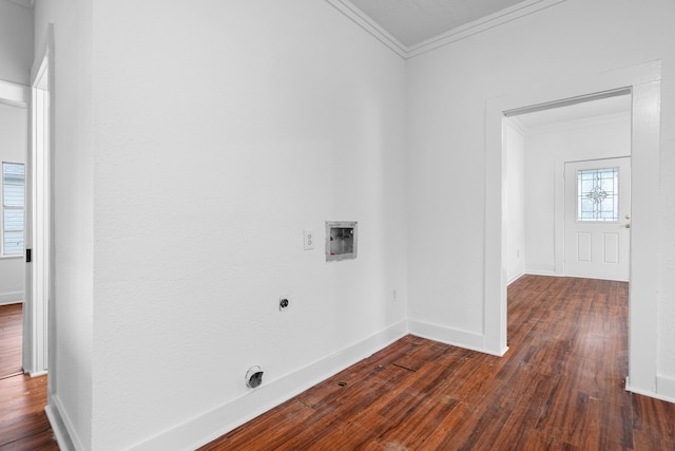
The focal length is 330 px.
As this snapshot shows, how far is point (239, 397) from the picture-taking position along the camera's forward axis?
1805 millimetres

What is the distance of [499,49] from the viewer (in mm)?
2676

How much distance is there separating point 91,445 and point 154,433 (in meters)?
0.24

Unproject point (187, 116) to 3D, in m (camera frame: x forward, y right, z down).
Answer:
(1.59, -0.74, -0.53)

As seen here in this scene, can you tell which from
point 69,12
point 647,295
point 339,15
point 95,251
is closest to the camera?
point 95,251

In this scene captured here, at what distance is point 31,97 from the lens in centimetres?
243

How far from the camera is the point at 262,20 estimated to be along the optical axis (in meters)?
1.92

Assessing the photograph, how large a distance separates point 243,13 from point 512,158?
5.28 meters

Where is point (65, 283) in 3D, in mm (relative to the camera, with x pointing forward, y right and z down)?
(1669, -1394, 298)

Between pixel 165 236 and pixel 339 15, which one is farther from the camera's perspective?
pixel 339 15

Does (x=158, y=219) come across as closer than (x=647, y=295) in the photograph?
Yes

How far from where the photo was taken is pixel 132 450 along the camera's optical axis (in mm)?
1416

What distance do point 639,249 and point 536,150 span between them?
15.9 ft

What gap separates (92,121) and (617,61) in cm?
307

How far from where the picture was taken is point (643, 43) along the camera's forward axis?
2084 millimetres

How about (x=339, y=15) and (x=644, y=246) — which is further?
(x=339, y=15)

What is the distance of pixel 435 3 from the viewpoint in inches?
98.5

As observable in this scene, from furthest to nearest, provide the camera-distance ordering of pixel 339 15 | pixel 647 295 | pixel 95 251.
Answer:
pixel 339 15 > pixel 647 295 > pixel 95 251

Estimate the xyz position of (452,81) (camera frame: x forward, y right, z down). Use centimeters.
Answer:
(293, 104, -129)

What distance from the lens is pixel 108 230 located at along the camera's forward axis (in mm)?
1356

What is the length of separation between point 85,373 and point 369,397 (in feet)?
5.02

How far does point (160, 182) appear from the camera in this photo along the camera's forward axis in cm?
151

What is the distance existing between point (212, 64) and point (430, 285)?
2.52 metres
